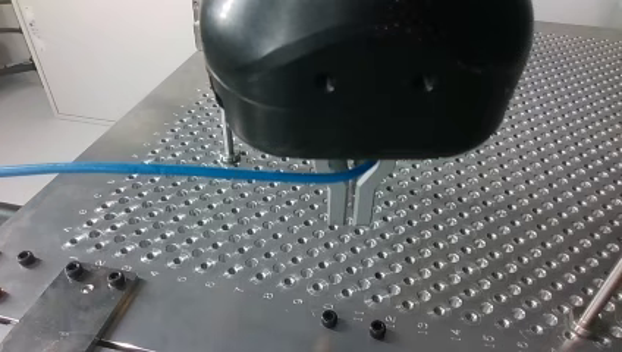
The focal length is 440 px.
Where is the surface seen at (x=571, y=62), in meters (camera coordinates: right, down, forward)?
(0.356, -0.171, 0.620)

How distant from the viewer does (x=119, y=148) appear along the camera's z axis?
1.367ft

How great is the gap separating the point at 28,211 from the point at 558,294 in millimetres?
391

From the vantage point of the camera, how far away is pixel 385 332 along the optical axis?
271 mm

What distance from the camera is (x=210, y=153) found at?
1.375ft

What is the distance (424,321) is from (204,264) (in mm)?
152

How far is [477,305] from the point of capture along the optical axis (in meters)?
0.293

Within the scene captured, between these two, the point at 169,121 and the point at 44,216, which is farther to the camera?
the point at 169,121

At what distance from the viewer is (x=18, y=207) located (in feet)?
1.289

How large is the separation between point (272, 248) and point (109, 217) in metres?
0.130

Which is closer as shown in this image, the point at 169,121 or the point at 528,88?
the point at 169,121

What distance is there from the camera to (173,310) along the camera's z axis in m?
0.282

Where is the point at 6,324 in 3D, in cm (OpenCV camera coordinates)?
(-18.7, 8.4, 27.0)

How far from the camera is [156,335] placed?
0.267m

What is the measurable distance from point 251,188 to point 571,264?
25.0cm

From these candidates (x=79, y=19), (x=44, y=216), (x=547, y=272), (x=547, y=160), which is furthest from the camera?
(x=79, y=19)

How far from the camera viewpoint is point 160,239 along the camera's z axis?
328 millimetres

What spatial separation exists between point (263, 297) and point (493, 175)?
241 millimetres

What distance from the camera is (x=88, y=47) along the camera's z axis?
1524 millimetres

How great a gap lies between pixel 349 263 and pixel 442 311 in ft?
0.226

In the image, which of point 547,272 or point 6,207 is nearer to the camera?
point 547,272

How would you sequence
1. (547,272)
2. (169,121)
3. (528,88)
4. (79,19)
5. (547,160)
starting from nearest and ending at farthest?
(547,272) → (547,160) → (169,121) → (528,88) → (79,19)

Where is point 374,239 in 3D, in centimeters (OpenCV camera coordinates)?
(4.5, 4.1, 33.5)
